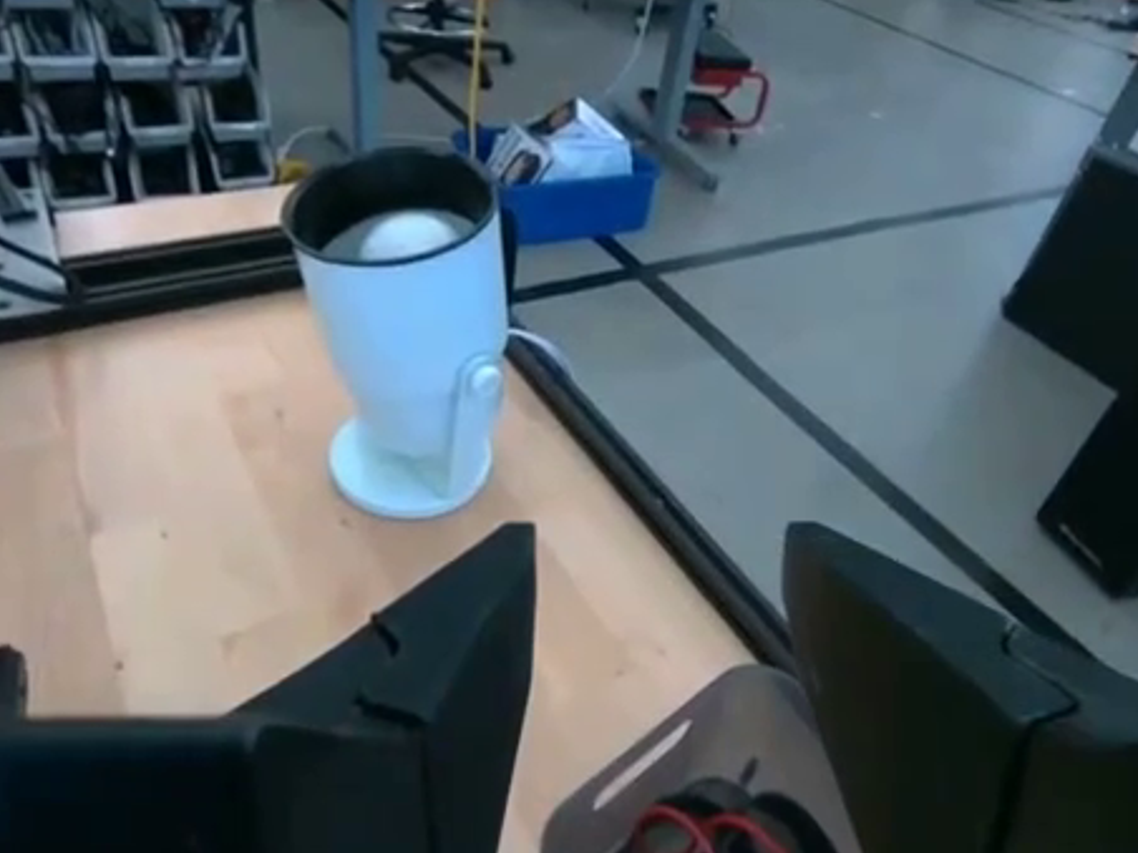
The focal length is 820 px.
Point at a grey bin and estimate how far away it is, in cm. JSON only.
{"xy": [56, 49], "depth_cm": 181.5}
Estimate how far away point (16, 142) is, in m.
1.852
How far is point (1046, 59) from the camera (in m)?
4.986
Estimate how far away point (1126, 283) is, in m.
2.206
